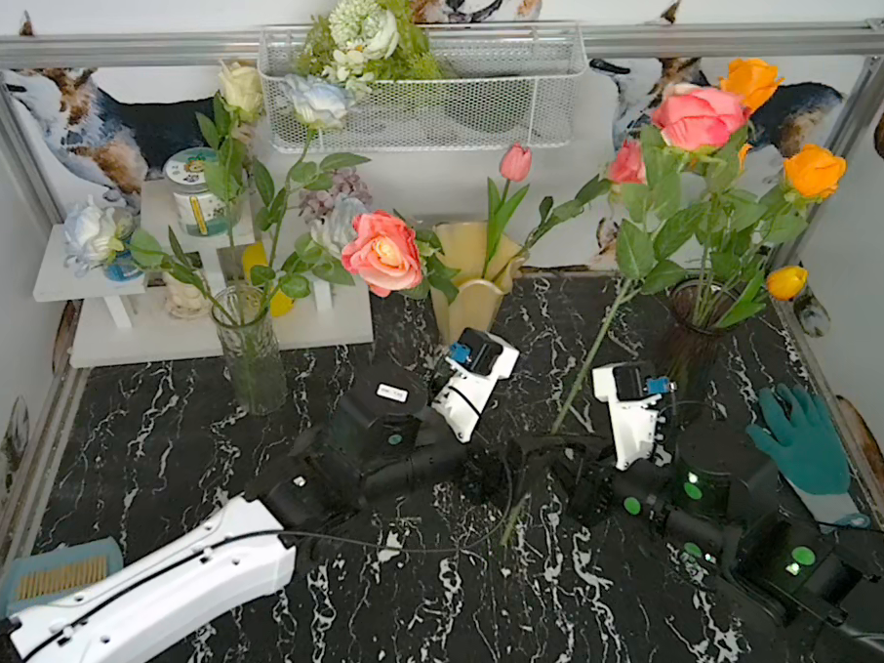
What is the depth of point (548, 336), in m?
1.168
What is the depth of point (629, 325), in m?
1.176
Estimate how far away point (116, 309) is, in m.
1.128
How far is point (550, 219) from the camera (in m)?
0.917
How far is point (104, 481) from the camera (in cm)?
99.8
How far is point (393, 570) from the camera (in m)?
0.918
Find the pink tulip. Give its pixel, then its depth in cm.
(514, 163), 90.5 cm
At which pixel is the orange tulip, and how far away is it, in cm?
(784, 284), 80.7 cm
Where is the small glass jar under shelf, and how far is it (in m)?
(180, 302), 1.180 m
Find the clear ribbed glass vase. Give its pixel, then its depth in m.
(259, 379), 1.011 m
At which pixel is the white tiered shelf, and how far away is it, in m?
(197, 270), 1.097 m
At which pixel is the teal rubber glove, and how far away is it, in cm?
(800, 429), 103.1 cm
